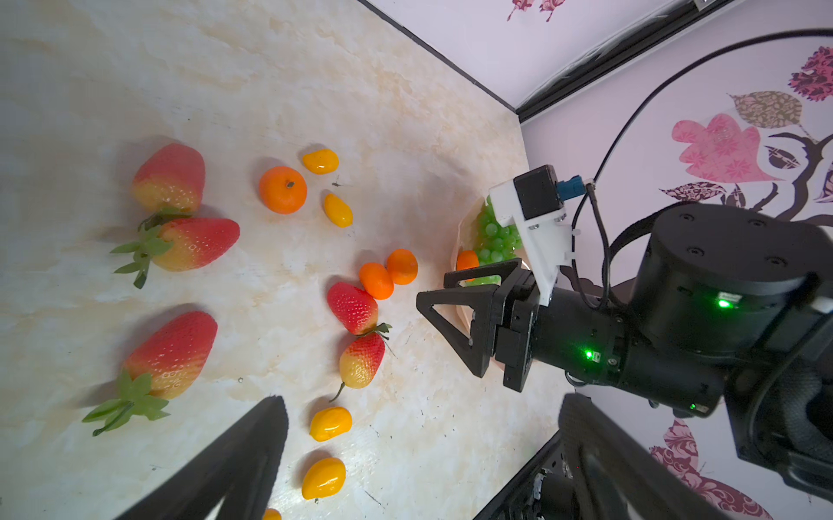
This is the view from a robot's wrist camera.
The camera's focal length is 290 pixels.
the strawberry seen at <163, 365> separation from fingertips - 187 millimetres
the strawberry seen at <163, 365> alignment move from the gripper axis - left by 163 millimetres; down by 58 millimetres
